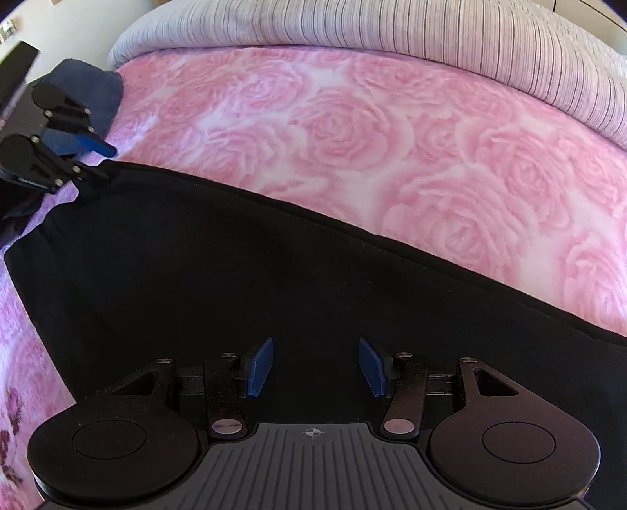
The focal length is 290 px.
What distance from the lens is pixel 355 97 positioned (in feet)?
0.908

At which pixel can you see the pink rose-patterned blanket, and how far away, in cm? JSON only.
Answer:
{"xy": [352, 133], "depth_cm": 25.0}

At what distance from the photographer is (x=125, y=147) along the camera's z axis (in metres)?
0.314

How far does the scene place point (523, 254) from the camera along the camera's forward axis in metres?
0.179

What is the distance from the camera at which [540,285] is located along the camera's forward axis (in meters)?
0.167

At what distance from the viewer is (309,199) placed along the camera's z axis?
22.2cm

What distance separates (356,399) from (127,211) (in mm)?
261

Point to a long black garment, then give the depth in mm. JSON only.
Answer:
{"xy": [243, 274], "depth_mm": 177}

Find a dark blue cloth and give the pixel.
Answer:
(90, 90)

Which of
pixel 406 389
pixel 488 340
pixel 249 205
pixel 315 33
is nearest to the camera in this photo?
pixel 406 389

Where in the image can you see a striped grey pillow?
(392,28)

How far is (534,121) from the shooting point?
0.779ft

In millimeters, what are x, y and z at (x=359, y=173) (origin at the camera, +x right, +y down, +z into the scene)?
(43, -82, 227)

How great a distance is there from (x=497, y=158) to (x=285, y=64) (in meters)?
0.303

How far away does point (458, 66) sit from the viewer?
0.285 m

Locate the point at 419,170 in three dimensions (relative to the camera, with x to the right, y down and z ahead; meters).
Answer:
(0.093, -0.087, 0.221)

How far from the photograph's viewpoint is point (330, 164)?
0.771 feet

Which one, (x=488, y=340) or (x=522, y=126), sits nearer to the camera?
(x=488, y=340)

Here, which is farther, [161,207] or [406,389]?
[161,207]

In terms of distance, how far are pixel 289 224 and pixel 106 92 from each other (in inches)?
19.78

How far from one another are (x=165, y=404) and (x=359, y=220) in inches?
6.99
